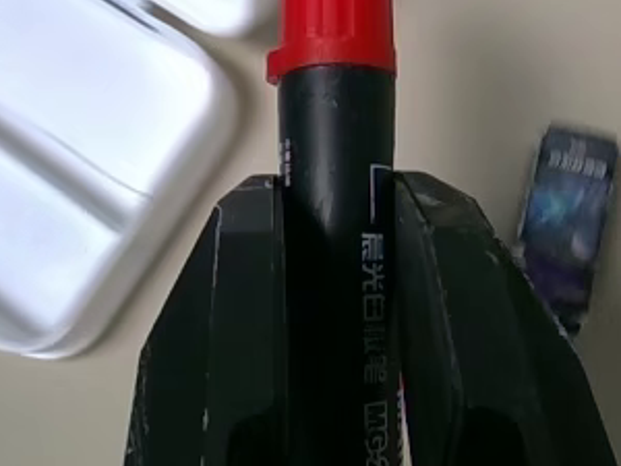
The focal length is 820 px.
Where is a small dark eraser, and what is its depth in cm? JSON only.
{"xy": [570, 218], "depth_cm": 18.6}
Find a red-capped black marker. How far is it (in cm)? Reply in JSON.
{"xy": [340, 117], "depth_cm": 11.7}
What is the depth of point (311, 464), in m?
0.108
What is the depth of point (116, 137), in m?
0.220
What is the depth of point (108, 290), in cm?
20.9
